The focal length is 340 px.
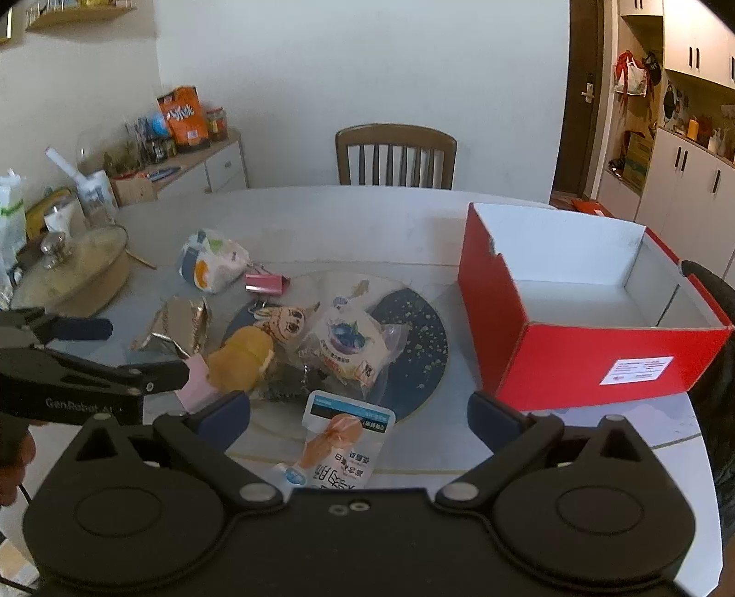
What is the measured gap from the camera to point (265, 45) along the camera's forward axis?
39.45 inches

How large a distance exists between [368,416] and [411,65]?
4.045 feet

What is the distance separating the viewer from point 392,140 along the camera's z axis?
119.0 centimetres

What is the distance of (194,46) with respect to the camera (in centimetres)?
98.0

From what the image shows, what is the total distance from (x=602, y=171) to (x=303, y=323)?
3.223 meters

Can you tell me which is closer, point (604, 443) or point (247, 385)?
point (604, 443)

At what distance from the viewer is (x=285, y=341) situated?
0.338m

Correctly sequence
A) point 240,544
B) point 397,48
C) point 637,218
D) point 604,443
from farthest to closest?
point 637,218 → point 397,48 → point 604,443 → point 240,544

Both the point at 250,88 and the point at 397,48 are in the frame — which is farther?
the point at 250,88

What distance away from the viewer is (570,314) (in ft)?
1.252

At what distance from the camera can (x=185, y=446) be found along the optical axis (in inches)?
2.59

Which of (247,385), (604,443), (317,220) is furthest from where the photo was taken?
(317,220)

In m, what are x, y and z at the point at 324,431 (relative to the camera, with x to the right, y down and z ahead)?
(-0.035, 0.108, 0.264)

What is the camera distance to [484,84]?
1.052 m

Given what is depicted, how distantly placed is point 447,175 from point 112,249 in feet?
3.567

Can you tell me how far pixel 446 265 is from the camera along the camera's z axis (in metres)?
0.474

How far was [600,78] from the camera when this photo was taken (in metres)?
1.983

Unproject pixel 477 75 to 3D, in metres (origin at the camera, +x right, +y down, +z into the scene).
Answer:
(0.410, -0.833, 1.031)

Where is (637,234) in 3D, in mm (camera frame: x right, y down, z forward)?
(385, -97, 372)

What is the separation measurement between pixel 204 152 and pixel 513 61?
3.904 ft

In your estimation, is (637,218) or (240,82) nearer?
(240,82)

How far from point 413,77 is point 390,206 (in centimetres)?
78.6

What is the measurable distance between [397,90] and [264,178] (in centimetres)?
66.2
